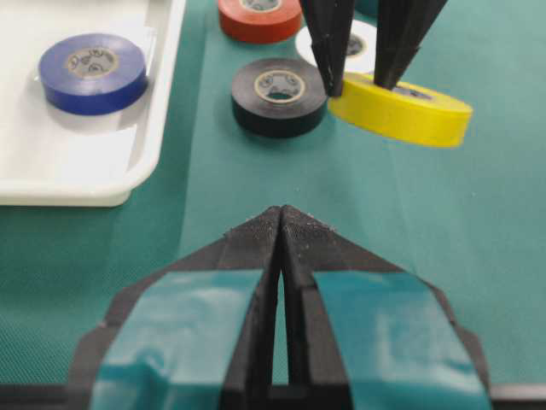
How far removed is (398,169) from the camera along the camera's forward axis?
0.373m

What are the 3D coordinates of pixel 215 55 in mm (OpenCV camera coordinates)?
(-40, -122, 454)

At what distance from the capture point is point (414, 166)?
0.376 meters

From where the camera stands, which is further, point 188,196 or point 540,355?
point 188,196

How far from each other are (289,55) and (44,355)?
304mm

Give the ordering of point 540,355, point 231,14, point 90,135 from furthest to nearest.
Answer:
point 231,14, point 90,135, point 540,355

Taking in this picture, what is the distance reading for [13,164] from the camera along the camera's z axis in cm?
36.3

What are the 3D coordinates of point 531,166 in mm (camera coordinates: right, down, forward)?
(189, -24, 380)

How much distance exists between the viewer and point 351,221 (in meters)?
0.342

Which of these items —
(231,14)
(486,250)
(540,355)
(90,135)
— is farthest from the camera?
(231,14)

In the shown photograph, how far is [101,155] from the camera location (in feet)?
1.219

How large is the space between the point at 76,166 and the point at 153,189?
57mm

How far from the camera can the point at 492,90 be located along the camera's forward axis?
17.17 inches

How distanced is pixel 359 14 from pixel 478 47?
11.1 centimetres

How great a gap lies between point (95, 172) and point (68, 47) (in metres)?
0.123

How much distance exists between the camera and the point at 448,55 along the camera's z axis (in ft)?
1.532

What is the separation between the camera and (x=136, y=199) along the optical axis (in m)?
0.347

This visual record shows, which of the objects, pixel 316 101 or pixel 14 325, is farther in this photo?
pixel 316 101

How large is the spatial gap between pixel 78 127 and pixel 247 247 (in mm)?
312

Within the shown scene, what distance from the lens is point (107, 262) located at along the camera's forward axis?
31.5 centimetres

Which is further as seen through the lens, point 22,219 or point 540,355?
point 22,219

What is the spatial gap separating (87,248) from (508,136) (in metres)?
0.306

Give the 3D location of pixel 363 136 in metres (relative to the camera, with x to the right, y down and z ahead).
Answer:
(0.073, -0.047, 0.395)
